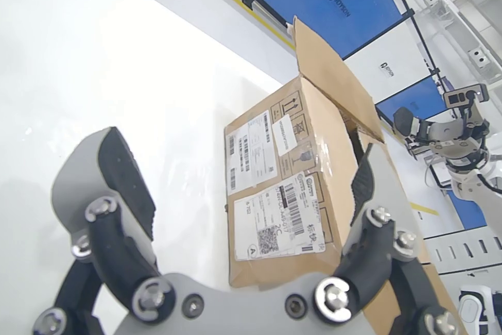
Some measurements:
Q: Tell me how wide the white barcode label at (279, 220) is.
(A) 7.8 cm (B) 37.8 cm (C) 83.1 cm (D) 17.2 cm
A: A
